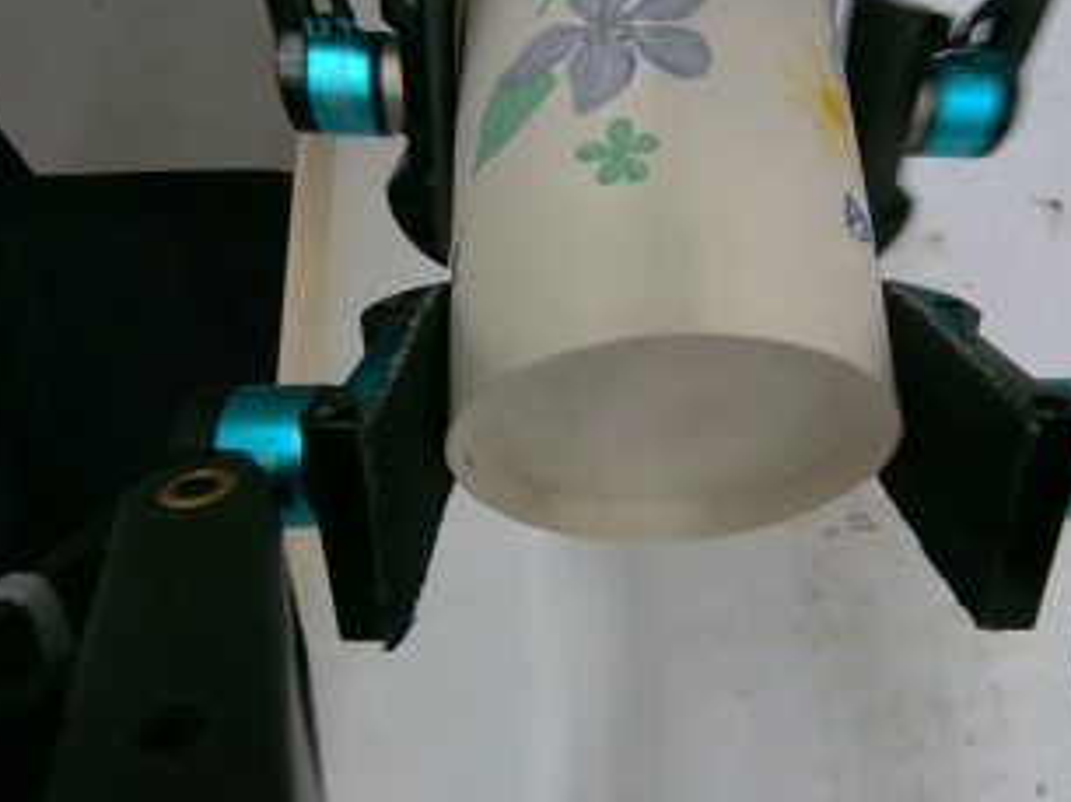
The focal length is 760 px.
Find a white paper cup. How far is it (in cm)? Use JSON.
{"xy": [677, 411], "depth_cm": 8.4}
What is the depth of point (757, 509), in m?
0.100
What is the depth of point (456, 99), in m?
0.118
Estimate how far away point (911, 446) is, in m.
0.092
